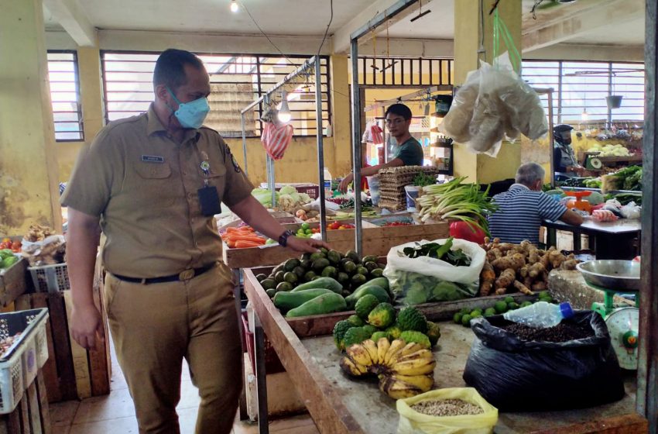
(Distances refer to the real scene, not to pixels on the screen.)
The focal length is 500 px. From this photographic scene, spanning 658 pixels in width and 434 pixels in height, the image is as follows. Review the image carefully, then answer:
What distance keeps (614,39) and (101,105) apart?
12.4 metres

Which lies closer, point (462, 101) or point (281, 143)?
point (462, 101)

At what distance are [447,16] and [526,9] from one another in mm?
1541

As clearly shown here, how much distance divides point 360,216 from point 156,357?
5.20 ft

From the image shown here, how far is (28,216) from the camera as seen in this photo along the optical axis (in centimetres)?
598

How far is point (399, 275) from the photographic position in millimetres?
2336

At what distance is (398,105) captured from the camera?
18.5ft

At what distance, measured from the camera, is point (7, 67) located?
18.8ft

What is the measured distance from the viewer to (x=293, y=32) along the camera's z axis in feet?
37.1

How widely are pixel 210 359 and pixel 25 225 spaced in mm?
4769

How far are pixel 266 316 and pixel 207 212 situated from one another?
0.56 m

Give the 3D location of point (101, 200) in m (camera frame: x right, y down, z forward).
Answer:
(-0.99, -0.07, 2.17)

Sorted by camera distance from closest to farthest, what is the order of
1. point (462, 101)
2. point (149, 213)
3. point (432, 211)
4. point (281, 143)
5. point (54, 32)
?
point (149, 213) < point (462, 101) < point (432, 211) < point (281, 143) < point (54, 32)

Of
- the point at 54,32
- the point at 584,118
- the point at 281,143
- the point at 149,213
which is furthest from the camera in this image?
the point at 584,118

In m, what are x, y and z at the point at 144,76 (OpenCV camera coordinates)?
(-4.05, -3.09, 10.97)

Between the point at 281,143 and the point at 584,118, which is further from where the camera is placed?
the point at 584,118

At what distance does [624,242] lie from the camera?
471 cm

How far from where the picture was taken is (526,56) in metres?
12.9

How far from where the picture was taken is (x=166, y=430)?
2.29 m

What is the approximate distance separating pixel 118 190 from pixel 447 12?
9.34m

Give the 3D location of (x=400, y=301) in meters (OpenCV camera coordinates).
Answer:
(0.33, 0.39, 2.31)

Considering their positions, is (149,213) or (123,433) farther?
(123,433)

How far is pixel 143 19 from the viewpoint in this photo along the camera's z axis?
982cm
